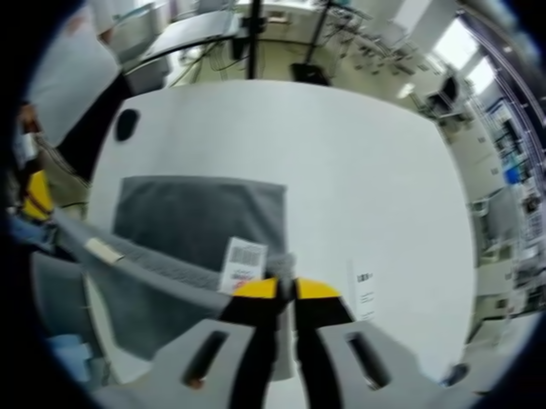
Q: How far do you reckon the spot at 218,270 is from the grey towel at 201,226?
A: The estimated distance from the grey towel at 201,226 to the spot at 218,270 is 7.6 centimetres.
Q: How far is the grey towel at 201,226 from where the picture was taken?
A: The depth at the grey towel at 201,226 is 26.5 centimetres.
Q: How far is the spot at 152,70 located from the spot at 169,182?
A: The distance of the spot at 152,70 from the spot at 169,182 is about 95.2 centimetres.
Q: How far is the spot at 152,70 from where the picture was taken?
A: The photo places the spot at 152,70 at a depth of 62.3 centimetres.
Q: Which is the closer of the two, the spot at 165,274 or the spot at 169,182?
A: Of the spot at 165,274 and the spot at 169,182, the shallower in depth is the spot at 165,274.
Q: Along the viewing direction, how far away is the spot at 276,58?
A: Seen from the camera, the spot at 276,58 lies at a depth of 156.8 centimetres.
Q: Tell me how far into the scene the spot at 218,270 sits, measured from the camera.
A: Measured from the camera, the spot at 218,270 is 24.8 centimetres away.
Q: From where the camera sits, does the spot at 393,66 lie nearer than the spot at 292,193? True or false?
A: false
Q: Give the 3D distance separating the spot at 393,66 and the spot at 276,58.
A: A straight line from the spot at 393,66 to the spot at 276,58 would be 244.1 centimetres long.
